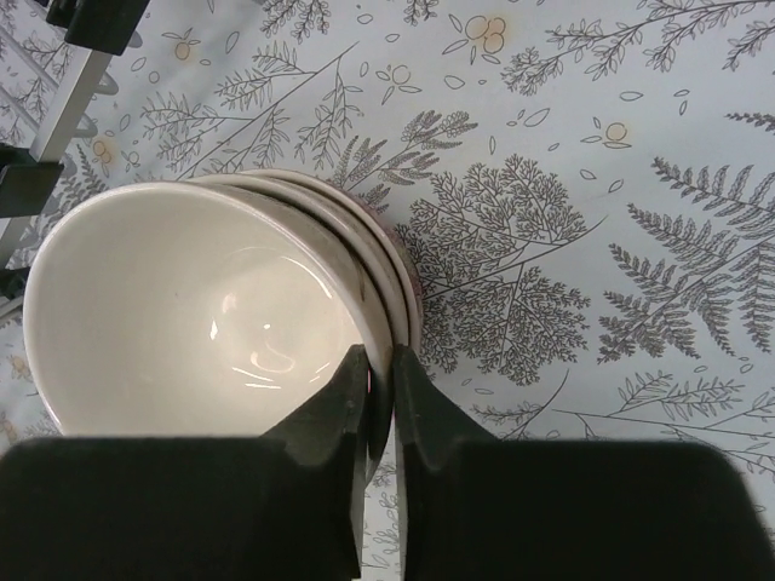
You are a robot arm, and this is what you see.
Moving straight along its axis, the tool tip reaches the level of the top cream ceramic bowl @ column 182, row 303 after 3 cm.
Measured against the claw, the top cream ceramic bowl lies left.
